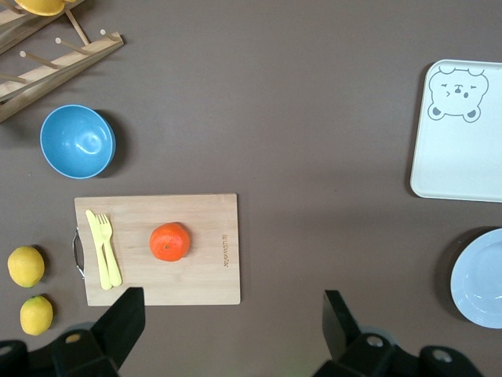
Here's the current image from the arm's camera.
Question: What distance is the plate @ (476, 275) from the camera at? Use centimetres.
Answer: Around 63.8 centimetres.

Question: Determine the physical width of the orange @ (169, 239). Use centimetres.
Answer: Around 7.6 centimetres.

